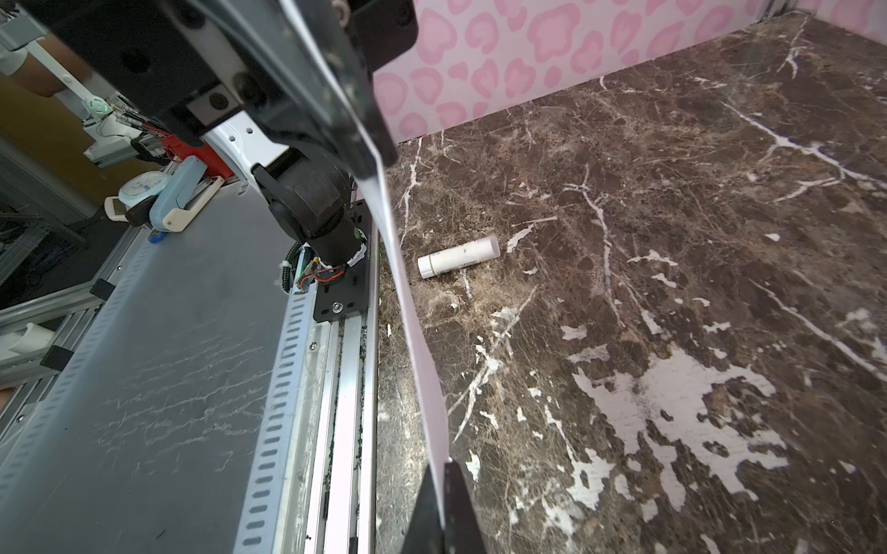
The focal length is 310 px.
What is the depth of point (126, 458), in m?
0.352
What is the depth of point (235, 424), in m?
0.340
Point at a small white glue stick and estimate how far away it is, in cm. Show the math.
Location: (478, 250)
Endpoints: (419, 269), (498, 245)
Size in the image = √((498 - 419)² + (269 - 245)²) = 83 px
Physical size ≈ 9.6 cm
Depth = focal length × physical size / size in the image = 310 × 9.6 / 83 = 35.9 cm
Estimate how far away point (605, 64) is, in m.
0.591
